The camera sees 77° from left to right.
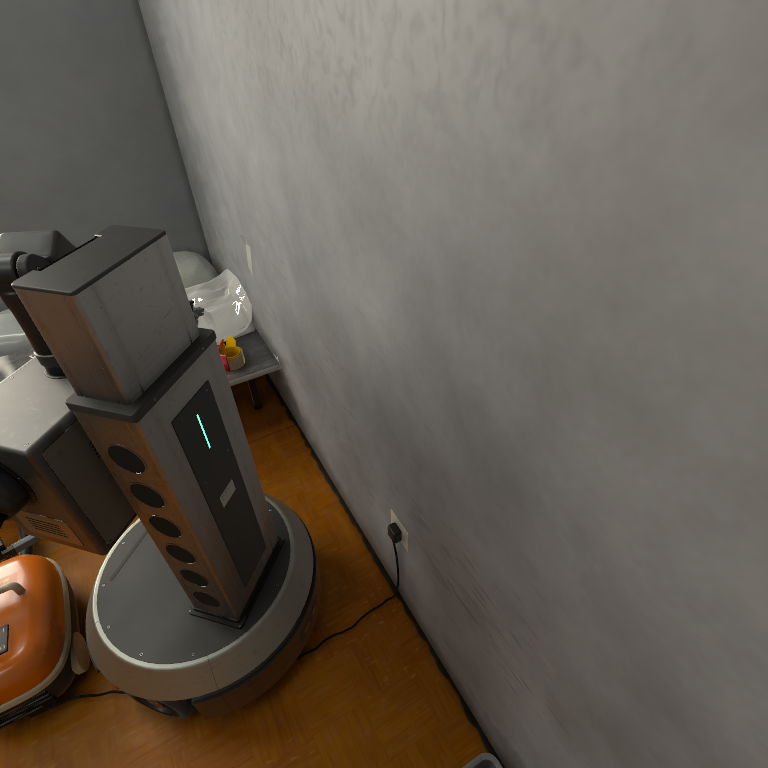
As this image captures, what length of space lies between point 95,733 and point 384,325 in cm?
119.6

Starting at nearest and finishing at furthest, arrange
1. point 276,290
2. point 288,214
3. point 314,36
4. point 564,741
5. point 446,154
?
point 446,154, point 314,36, point 564,741, point 288,214, point 276,290

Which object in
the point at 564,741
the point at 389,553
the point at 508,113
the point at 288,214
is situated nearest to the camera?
the point at 508,113

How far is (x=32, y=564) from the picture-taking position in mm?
1265

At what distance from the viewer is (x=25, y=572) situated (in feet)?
4.073

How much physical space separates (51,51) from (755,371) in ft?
7.998

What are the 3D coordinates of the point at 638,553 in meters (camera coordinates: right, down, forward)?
(0.249, 0.166, 0.471)

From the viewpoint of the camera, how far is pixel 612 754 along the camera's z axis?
0.645 m

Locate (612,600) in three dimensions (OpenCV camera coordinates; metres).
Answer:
(0.252, 0.239, 0.532)

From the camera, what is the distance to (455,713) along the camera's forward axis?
3.777ft

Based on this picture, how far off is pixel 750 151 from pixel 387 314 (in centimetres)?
56.2

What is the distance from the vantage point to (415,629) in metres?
1.301

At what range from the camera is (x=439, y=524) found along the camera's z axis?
919mm

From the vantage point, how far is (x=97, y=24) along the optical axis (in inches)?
71.73

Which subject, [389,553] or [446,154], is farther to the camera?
[389,553]

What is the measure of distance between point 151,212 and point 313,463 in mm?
1474

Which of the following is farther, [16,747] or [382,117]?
[16,747]

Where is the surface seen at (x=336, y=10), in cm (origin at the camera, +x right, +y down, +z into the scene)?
(-6.1, -48.0, 61.9)

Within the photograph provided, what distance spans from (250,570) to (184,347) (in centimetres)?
57.3

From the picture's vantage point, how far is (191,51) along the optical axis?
1.370m

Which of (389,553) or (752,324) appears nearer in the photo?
(752,324)

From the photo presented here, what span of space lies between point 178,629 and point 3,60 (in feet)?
6.799

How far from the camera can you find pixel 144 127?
207.3cm
